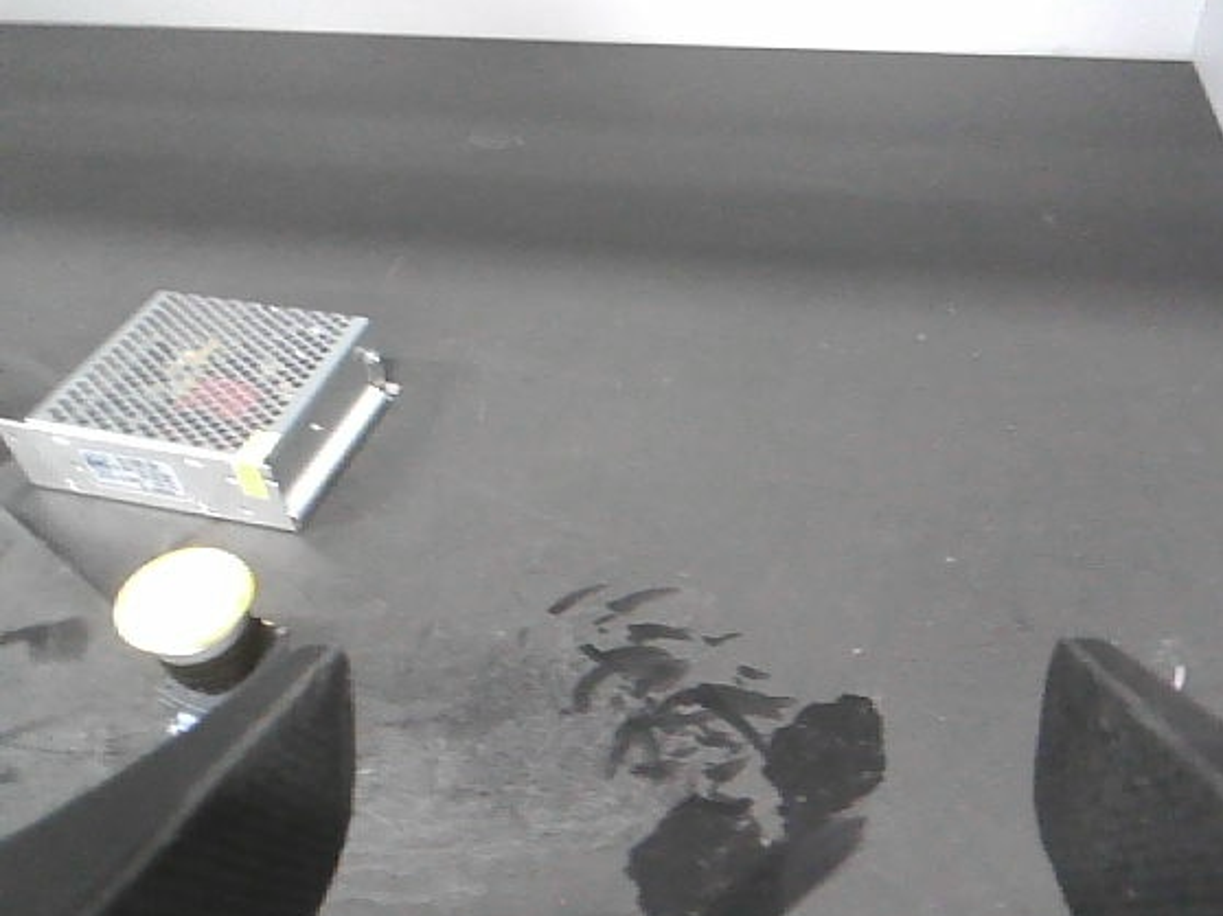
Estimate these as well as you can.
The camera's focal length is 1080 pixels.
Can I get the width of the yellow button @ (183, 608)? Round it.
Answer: About 0.04m, judging by the image.
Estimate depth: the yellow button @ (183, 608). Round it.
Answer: It's 0.33m away.
